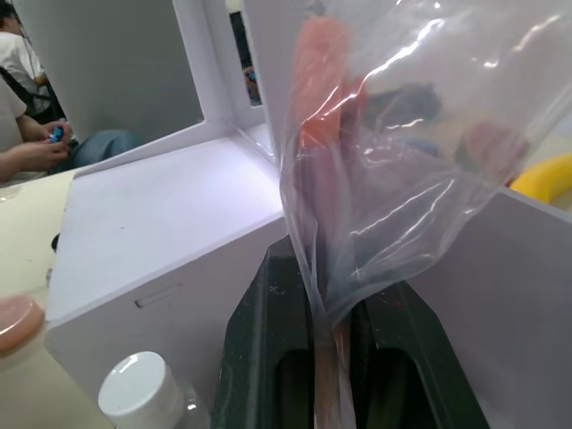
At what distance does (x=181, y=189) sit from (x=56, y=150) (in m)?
0.879

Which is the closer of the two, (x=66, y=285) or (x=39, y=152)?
(x=66, y=285)

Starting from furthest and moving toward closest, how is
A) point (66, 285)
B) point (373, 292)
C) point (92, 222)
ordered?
point (92, 222)
point (66, 285)
point (373, 292)

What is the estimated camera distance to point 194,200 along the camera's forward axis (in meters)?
0.212

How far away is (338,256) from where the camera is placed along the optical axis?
6.8cm

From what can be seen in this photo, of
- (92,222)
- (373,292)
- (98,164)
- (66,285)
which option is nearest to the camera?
(373,292)

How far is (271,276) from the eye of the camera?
6.7cm

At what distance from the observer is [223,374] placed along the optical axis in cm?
5.7

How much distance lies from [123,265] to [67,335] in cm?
3.7

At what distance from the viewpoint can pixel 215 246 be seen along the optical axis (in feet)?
0.541

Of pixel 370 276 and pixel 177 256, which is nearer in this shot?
pixel 370 276

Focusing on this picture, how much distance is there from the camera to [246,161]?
24.9 cm

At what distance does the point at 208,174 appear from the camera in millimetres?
241

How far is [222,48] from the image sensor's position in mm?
275

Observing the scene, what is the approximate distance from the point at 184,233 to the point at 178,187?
2.43 inches

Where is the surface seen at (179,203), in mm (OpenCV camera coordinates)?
(-66, -6, 212)

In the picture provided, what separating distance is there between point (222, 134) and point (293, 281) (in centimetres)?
25.7

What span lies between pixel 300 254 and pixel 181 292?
11.4cm

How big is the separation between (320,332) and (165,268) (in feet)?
0.370

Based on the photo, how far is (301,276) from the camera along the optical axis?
0.066 metres

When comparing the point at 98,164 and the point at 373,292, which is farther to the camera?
the point at 98,164

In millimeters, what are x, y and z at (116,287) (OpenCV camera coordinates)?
(-77, 33, 155)

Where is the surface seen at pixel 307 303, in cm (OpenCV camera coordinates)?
(0.3, 1.6, 6.2)
